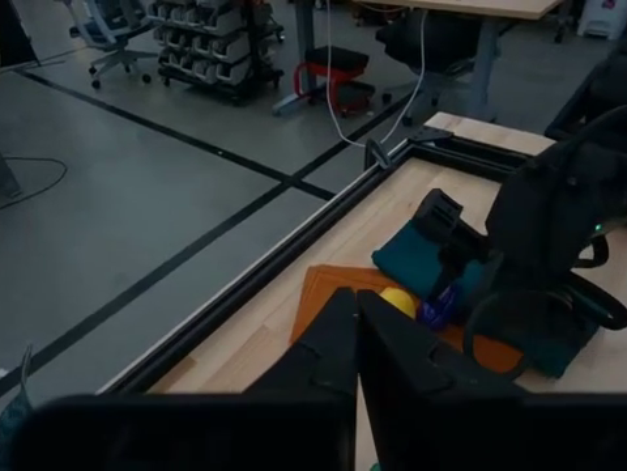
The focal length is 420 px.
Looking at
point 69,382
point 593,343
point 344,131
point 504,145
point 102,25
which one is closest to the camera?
point 593,343

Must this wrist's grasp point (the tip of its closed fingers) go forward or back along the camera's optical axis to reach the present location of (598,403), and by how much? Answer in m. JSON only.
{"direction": "back", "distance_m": 0.075}

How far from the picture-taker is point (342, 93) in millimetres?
2974

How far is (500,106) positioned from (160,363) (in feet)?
9.789

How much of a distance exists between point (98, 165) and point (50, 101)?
4.493 ft

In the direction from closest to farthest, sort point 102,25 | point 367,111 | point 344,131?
point 344,131
point 367,111
point 102,25

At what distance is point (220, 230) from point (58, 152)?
149.8 cm

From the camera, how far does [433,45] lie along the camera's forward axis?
242.8 cm

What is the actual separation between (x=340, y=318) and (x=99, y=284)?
1936 mm

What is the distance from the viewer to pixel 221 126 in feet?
9.477

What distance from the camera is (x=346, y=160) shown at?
2.437m

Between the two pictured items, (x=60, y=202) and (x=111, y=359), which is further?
(x=60, y=202)

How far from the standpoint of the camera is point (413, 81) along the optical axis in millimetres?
3213

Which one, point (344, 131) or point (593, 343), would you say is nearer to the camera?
point (593, 343)

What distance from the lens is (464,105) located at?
2.700 m

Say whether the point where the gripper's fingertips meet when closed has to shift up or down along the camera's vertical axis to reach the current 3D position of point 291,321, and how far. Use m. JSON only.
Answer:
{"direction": "down", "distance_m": 0.077}

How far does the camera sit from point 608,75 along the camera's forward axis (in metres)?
0.279

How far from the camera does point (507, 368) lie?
399 mm

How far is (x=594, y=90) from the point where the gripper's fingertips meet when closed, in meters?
0.279

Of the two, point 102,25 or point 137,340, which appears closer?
point 137,340

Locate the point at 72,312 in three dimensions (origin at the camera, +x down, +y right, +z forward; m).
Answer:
(0.302, -0.954, 1.669)

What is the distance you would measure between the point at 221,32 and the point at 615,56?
119.03 inches

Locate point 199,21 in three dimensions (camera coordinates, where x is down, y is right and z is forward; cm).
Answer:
(-148.6, -79.5, 294.2)

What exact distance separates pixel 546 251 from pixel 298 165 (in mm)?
2215

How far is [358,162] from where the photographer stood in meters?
2.415

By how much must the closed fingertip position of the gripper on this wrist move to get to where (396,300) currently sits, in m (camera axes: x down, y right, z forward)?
(0.047, 0.075, 0.327)

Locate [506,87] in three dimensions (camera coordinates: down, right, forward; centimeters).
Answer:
(-109.5, 142.2, 309.8)
